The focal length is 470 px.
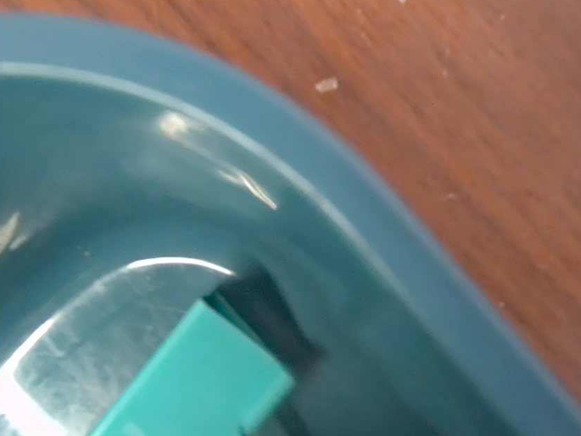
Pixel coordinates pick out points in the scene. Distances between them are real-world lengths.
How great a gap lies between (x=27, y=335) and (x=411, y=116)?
0.329 ft

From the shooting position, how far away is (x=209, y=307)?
90mm

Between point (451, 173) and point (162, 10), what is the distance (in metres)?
0.08

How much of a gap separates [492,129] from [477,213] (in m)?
0.02

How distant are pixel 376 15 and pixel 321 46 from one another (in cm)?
1.5

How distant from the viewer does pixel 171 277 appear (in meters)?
0.10

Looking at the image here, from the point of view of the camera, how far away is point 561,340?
0.356ft

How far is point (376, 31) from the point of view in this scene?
0.386ft

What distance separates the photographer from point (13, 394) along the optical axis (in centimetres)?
10.0

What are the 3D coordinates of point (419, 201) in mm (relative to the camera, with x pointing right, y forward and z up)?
(30, 112, 3)

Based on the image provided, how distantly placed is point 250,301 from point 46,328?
0.156 ft

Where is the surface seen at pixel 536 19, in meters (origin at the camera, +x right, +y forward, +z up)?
(0.056, 0.119, 0.042)

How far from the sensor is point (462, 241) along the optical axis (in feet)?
0.36

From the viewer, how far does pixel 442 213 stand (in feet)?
0.37

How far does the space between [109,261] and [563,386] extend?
10.5cm

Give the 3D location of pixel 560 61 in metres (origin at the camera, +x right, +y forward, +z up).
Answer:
(0.062, 0.118, 0.033)

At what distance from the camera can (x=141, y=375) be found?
8.7 centimetres

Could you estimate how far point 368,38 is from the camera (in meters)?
0.12
